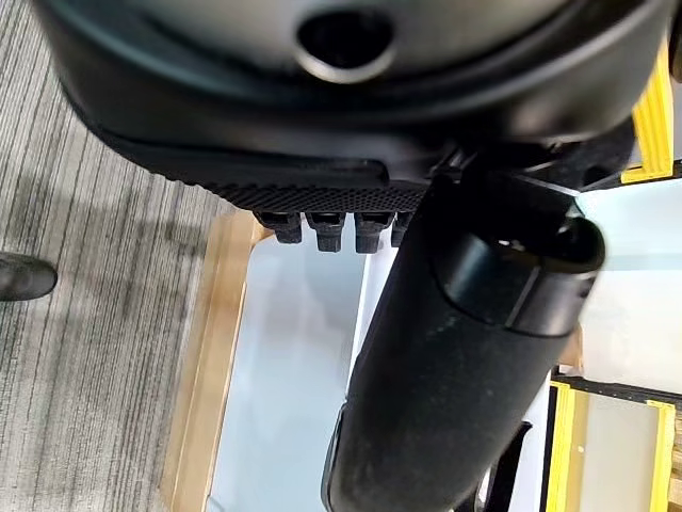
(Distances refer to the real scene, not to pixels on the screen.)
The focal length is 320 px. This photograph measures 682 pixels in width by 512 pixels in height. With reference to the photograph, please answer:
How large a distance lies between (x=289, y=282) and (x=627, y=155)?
34.8 cm

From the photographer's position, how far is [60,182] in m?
0.463

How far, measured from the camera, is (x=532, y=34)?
4.5cm

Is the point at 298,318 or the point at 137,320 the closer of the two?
the point at 298,318

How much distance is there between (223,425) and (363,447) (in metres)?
0.465

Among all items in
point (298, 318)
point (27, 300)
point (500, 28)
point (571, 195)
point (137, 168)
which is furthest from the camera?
point (137, 168)

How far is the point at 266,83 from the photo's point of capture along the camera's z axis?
0.049m

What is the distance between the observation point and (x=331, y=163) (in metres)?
0.064

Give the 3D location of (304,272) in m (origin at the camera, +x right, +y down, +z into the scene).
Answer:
(-0.062, 0.002, 0.361)

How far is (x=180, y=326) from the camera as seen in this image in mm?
563

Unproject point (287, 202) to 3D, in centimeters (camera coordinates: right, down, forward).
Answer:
(-2.0, -1.9, 8.9)

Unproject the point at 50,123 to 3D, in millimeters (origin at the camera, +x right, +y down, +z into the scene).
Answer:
(-445, -212, 454)

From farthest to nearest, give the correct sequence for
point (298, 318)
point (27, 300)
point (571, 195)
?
point (27, 300) > point (298, 318) > point (571, 195)

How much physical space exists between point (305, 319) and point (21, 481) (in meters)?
0.503

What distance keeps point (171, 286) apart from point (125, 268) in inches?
2.80

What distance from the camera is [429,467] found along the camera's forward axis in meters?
0.081

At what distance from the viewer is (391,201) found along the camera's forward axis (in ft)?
0.280

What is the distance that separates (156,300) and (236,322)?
162mm

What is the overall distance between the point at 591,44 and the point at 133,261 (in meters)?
0.620

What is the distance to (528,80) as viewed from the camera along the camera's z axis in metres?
0.046

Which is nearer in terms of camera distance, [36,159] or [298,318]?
[298,318]

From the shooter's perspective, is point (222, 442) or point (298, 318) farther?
point (222, 442)

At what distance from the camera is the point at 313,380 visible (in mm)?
311
